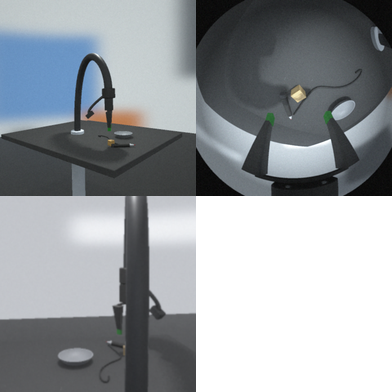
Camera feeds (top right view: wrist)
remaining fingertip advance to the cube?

59 mm.

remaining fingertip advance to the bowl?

78 mm.

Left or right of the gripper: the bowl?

Right.

